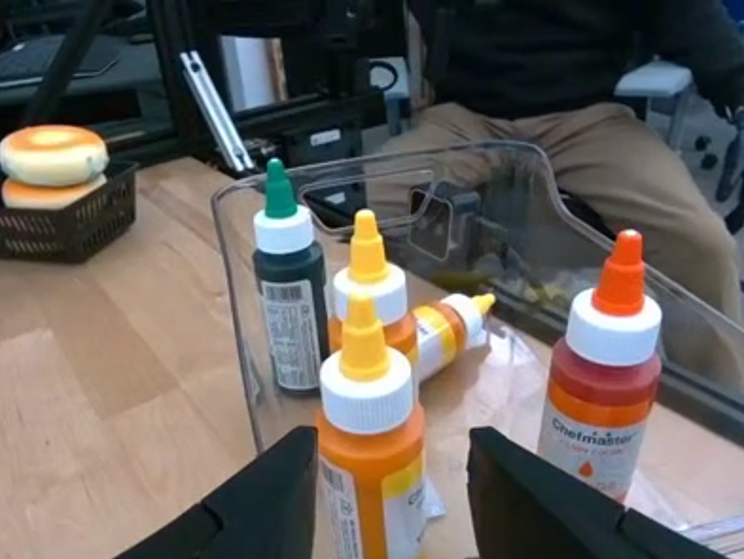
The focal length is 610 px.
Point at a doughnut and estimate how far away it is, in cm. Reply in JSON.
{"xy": [52, 154], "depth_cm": 49.2}
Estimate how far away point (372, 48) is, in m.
0.835
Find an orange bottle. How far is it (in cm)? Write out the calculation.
Position in the image: (372, 277)
Opposite edges: (332, 283), (405, 290)
Size in the image = sqrt((405 - 332)^2 + (290 - 283)^2) = 73 px
True size ≈ 2.8 cm
Distance = focal length * true size / size in the image = 610 * 2.8 / 73 = 23.4 cm
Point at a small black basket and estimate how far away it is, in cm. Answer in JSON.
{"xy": [59, 235], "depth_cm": 49.7}
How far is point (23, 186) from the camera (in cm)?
50.6
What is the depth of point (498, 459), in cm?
9.0
